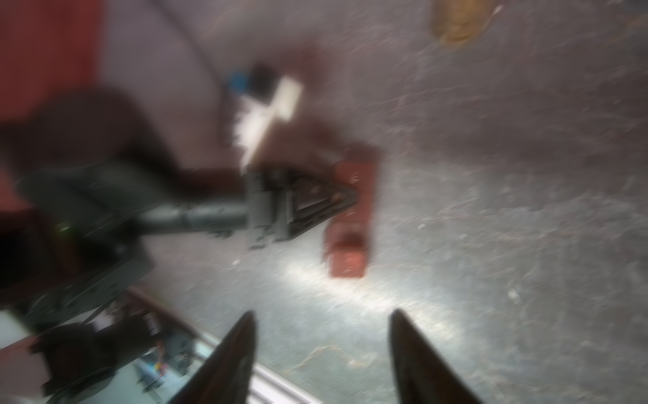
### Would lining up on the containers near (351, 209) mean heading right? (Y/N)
Y

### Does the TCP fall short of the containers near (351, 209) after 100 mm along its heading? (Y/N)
Y

